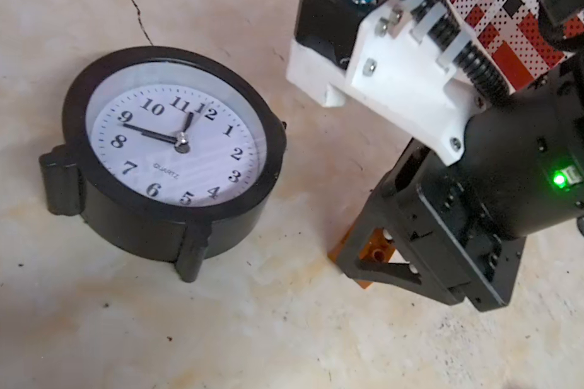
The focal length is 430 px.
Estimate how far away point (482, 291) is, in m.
0.18
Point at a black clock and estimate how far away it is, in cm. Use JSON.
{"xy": [166, 161], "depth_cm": 21.8}
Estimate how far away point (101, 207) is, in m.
0.20
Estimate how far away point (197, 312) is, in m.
0.22
